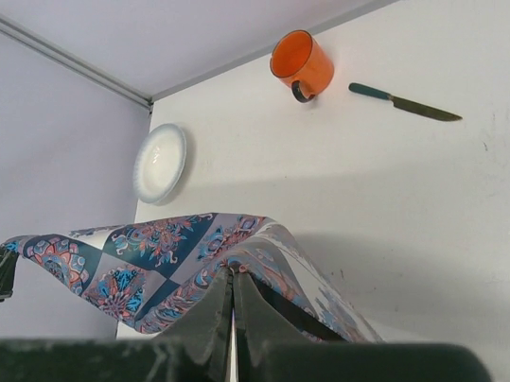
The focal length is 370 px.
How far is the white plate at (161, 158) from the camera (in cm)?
93.0
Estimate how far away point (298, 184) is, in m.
0.677
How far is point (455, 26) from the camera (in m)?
0.546
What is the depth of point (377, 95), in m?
0.605
